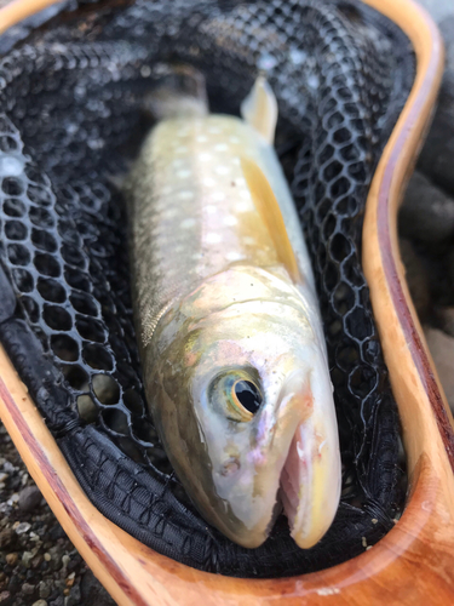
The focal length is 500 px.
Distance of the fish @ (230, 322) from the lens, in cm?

Approx. 16.6 cm

